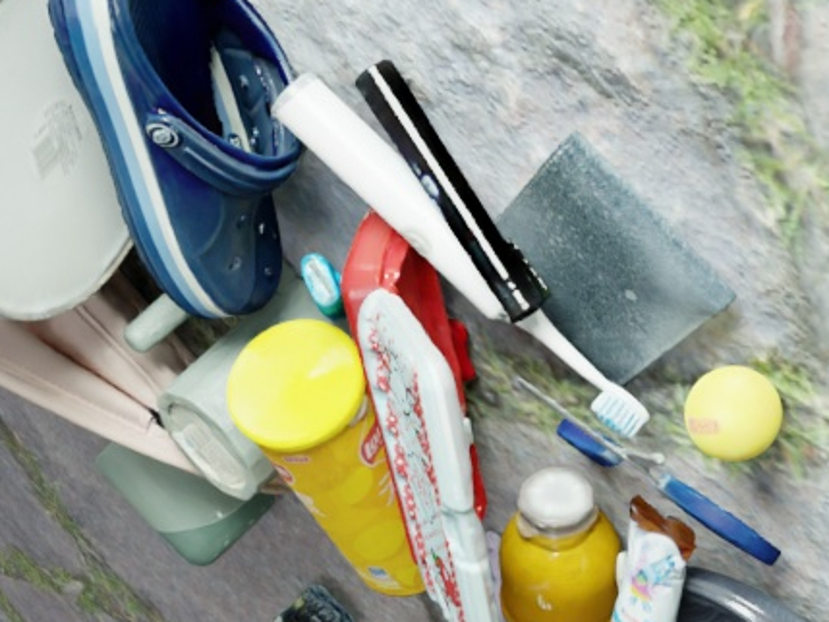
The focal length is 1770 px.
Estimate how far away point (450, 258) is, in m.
0.789
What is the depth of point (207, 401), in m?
0.955
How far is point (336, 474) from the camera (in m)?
0.926
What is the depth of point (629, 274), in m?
0.765
